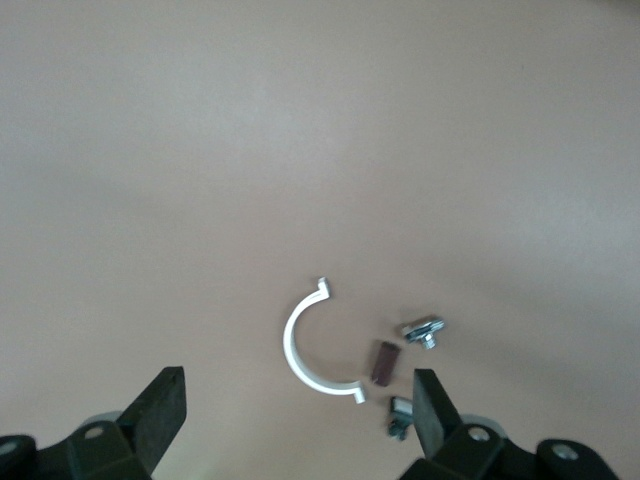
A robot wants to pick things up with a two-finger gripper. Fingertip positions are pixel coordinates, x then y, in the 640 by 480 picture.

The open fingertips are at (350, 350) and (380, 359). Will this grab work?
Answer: No

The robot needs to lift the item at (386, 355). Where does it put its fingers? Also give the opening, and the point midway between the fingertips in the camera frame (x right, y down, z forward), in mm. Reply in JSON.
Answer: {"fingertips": [[369, 357], [399, 368]], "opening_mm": 48, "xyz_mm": [93, 180, 588]}

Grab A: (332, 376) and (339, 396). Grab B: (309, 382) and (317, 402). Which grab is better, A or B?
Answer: A

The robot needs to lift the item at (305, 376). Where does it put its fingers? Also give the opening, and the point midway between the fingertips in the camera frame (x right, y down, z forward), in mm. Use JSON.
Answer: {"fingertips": [[283, 356], [303, 350]], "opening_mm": 33, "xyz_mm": [-47, 170, 603]}

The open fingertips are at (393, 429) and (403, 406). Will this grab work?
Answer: No

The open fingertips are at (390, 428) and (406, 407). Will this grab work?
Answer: No

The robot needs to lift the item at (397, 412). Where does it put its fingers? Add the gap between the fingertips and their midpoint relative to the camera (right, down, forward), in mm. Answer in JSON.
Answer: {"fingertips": [[384, 416], [412, 419]], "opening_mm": 43, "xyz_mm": [117, 268, 595]}

